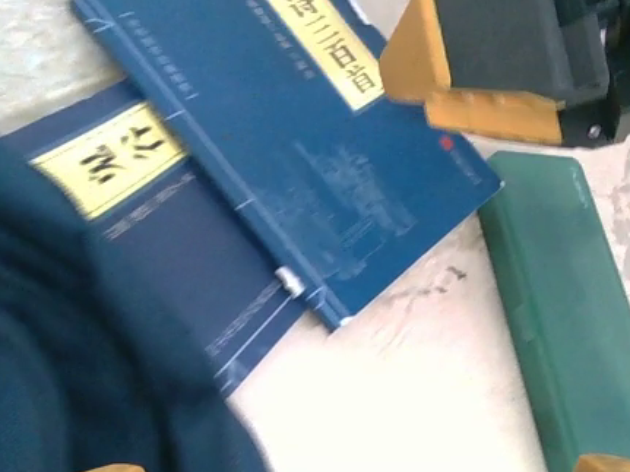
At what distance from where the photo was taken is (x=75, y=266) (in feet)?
0.537

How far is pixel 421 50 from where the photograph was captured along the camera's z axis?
178mm

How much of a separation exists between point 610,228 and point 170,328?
1.031ft

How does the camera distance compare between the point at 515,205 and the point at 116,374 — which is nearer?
the point at 116,374

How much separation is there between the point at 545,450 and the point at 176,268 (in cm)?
19.6

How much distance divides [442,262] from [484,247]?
0.033m

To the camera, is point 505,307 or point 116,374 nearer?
point 116,374

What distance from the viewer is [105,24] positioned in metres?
0.262

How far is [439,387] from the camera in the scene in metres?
0.268

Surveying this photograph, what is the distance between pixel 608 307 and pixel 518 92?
0.178 metres

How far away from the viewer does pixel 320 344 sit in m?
0.256

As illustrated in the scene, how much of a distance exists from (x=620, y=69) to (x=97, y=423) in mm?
196

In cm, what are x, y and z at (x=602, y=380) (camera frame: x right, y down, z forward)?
(14.4, 7.2, 27.3)

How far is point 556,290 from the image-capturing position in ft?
0.946

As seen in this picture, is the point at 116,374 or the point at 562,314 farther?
the point at 562,314

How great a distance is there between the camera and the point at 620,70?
0.611 feet

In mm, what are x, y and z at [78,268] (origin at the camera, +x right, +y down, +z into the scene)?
(-66, 9, 163)

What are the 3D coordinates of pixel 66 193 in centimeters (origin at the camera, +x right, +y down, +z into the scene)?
(-7.1, -1.2, 16.9)

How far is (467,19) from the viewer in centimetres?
17.1

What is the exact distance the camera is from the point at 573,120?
0.224 m

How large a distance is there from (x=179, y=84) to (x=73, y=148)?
0.178 ft
